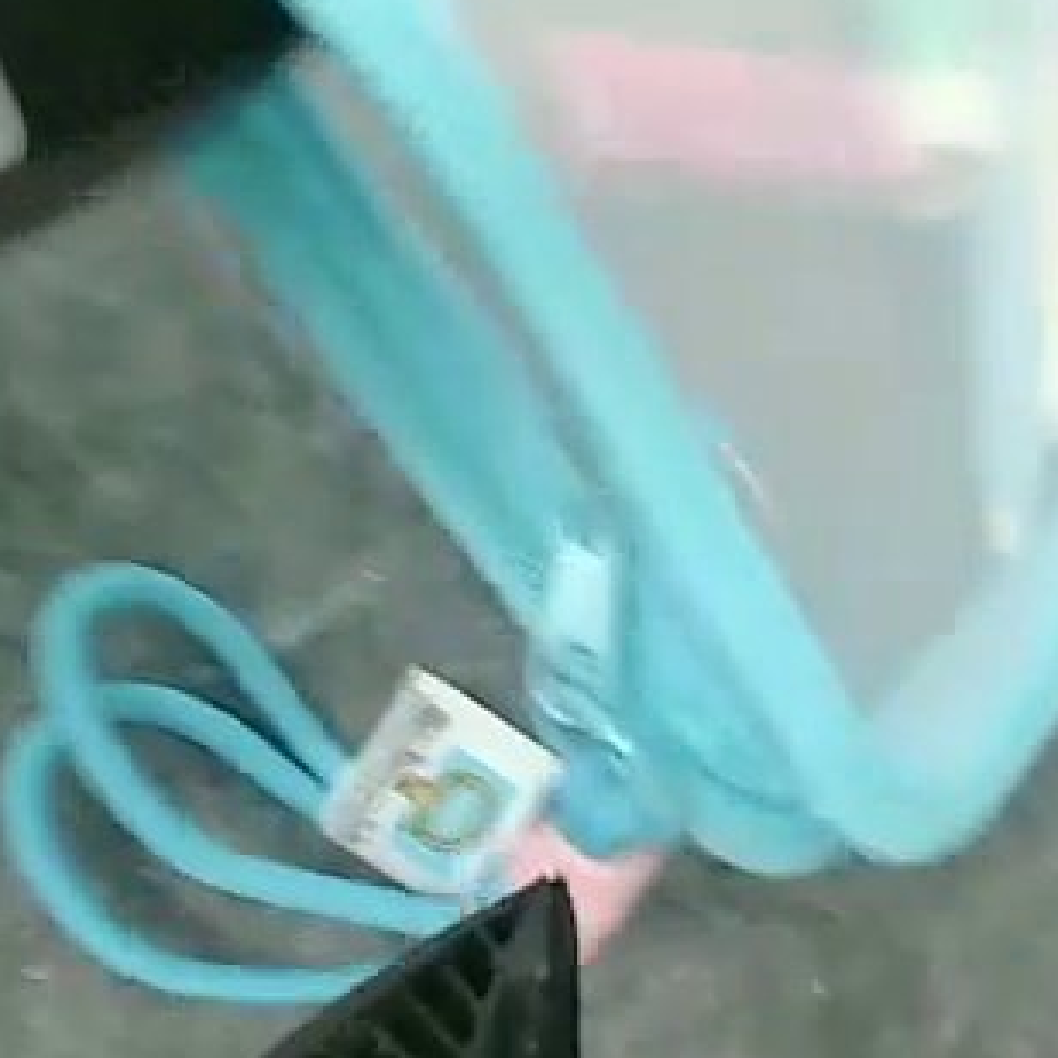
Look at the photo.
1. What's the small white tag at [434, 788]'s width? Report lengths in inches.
around 1.1 in
